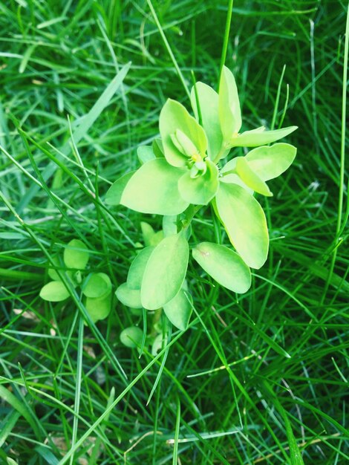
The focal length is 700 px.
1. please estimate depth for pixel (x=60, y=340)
Roughly 25.2 centimetres.
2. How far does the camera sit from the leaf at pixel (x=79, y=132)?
Depth: 25.3 centimetres.
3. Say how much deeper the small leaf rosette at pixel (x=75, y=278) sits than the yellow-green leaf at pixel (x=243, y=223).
The gap is 5.4 centimetres.
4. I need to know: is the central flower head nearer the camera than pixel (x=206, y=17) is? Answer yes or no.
yes
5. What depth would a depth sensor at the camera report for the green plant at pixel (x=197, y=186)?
Depth: 18.3 centimetres.
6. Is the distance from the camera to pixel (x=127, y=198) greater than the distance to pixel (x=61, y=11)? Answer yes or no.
no
